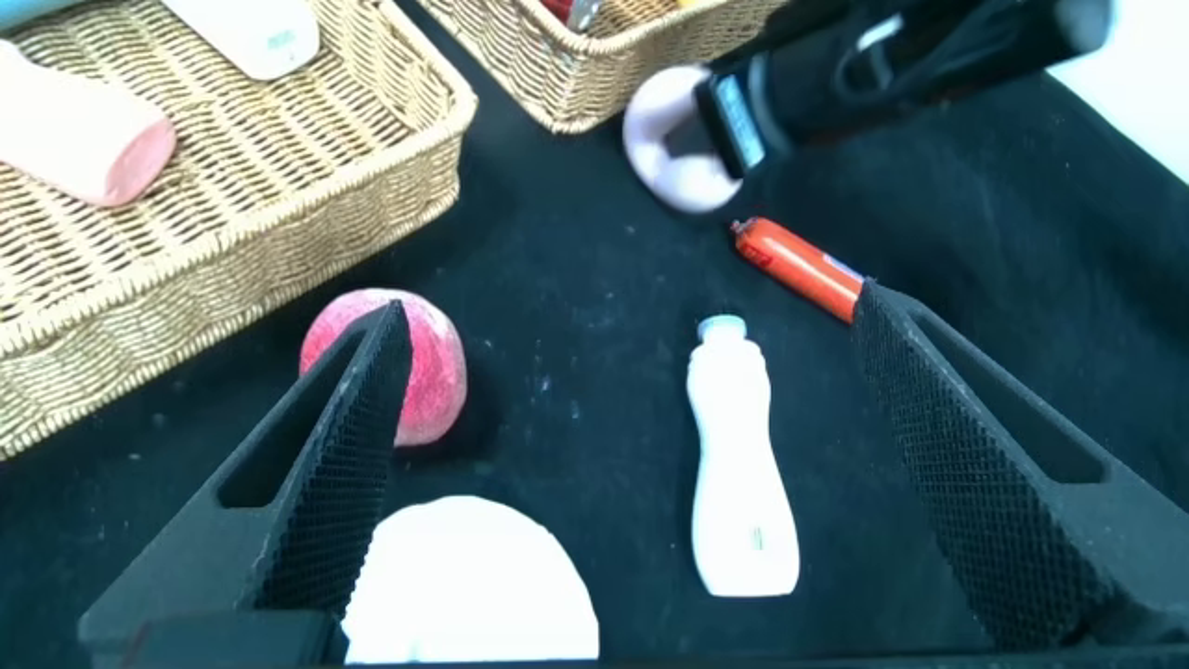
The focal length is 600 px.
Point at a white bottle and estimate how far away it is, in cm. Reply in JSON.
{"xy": [745, 530], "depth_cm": 26.3}
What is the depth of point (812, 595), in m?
0.29
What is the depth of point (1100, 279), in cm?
47.0
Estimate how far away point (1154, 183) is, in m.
0.56
